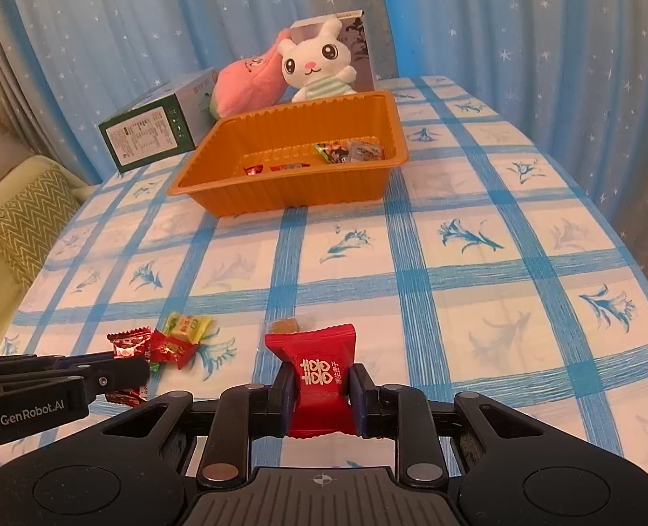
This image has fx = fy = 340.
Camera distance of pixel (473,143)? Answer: Approx. 44.9 cm
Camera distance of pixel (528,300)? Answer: Approx. 25.4 cm
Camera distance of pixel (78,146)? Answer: Approx. 119.0 cm
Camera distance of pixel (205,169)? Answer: Approx. 44.6 cm
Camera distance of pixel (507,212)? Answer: Approx. 33.7 cm
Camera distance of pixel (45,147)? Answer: Approx. 115.4 cm
